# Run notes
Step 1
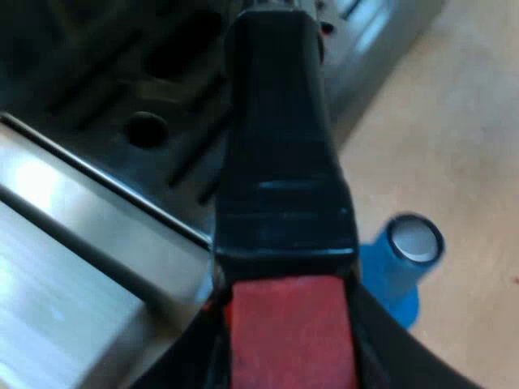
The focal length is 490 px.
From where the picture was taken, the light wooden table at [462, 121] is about 32.6cm away.
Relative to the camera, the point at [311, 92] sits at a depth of 11.0cm.
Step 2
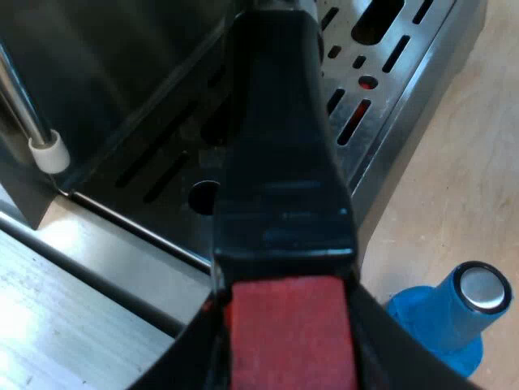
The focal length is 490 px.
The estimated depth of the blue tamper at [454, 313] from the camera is 20.6cm.
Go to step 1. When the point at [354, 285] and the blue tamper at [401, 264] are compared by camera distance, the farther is the blue tamper at [401, 264].
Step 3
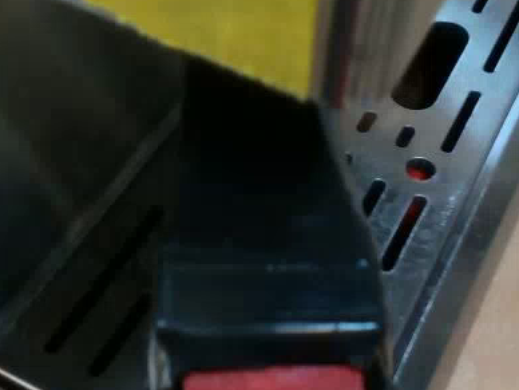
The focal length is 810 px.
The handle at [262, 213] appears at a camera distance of 9.7cm.
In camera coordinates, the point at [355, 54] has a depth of 7.5cm.
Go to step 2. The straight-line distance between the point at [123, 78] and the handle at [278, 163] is 16.0cm.
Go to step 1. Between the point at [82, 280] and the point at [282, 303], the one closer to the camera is the point at [282, 303].
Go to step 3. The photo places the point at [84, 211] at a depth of 27.6cm.
